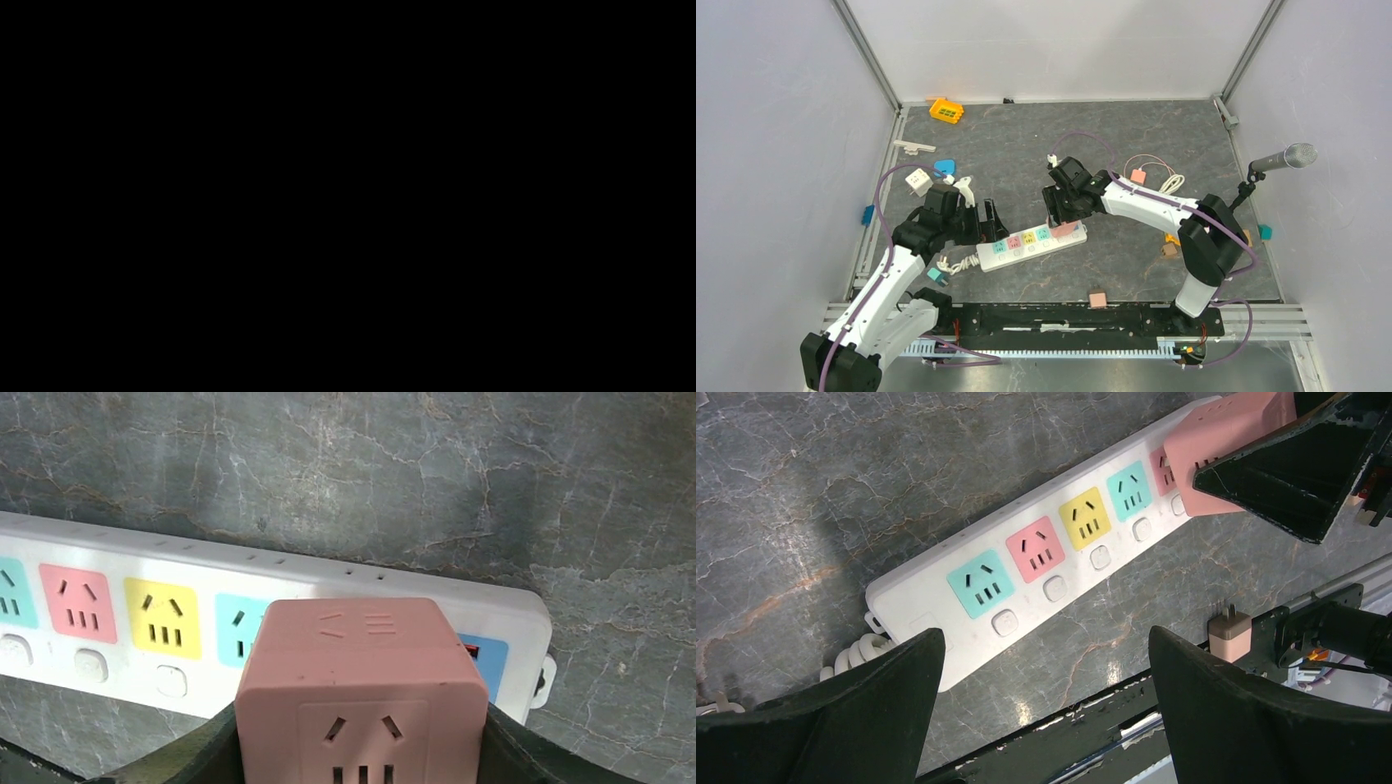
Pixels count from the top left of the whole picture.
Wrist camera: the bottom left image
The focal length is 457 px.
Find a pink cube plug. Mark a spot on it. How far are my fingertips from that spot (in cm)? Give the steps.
Where the fingertips would meet: at (363, 697), depth ~ 15.0 cm
Pink cube plug: at (361, 666), depth ~ 10.8 cm
Ahead = object depth - fingertip depth = 10.8 - 15.0 = -4.2 cm
Right of the fingertips ~ 0.0 cm
Down from the fingertips ~ -1.2 cm
Straight-line distance = sqrt(ahead**2 + right**2 + down**2) = sqrt((-4.2)**2 + 0.0**2 + (-1.2)**2) = 4.4 cm
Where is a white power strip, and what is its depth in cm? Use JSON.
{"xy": [239, 574], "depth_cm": 17.9}
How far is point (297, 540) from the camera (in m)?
0.199
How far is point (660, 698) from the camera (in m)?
0.195
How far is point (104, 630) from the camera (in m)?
0.205
